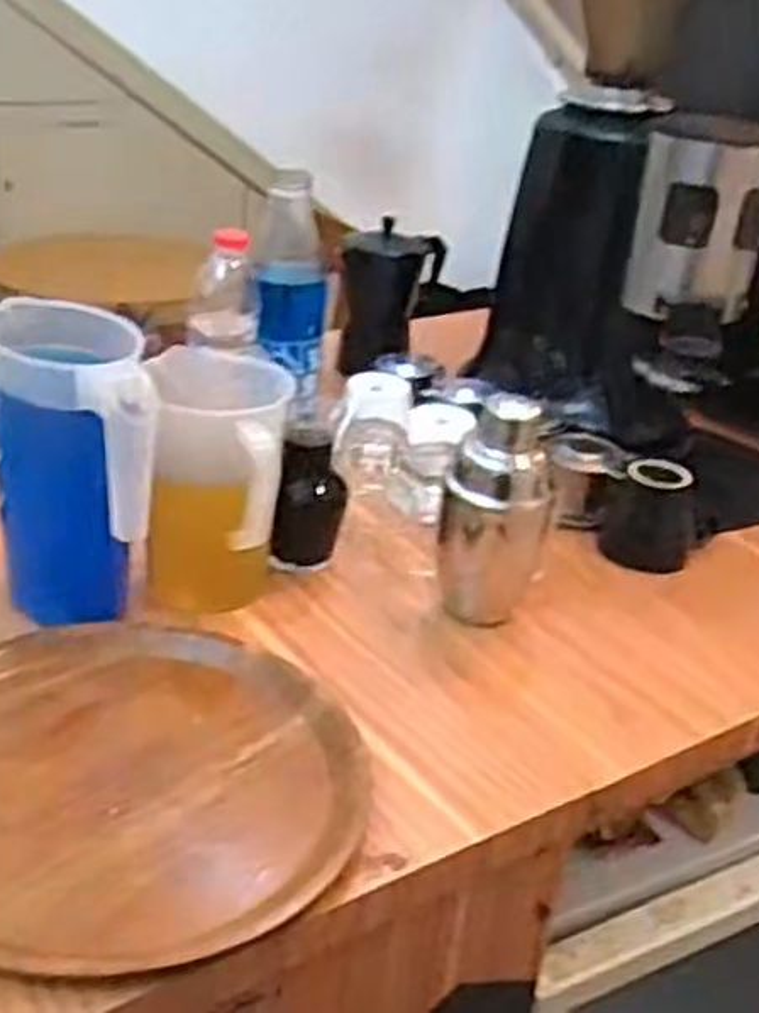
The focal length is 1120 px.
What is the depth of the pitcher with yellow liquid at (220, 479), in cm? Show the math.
Edges: (214, 349), (214, 613)
Physical span ~ 19.5 cm
Span in the image = 613 - 349 = 264 px
Depth = focal length * physical span / span in the image = 1120 * 19.5 / 264 = 82.7 cm
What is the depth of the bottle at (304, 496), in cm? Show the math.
Edges: (321, 425), (301, 570)
Physical span ~ 11.7 cm
Span in the image = sqrt((321 - 301)**2 + (570 - 425)**2) = 146 px
Depth = focal length * physical span / span in the image = 1120 * 11.7 / 146 = 89.8 cm
